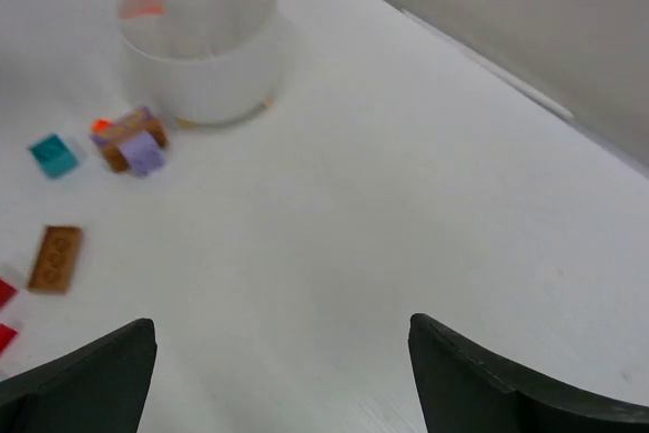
<question>Quick one: fingertip distance to the purple lego at <141, 150>, in centimeters? Reply in plain English.</question>
<answer>roughly 32.4 cm</answer>
<question>How far left/right must the TCP travel to sit in line with the small teal lego at <54, 158>, in centimeters? Reply in plain English.</question>
<answer>Approximately 23.1 cm to the left.</answer>
<question>Approach-axis distance from fingertips to the small teal lego at <54, 158>, please. (in centimeters) Reply in plain English.</question>
<answer>27.8 cm more.</answer>
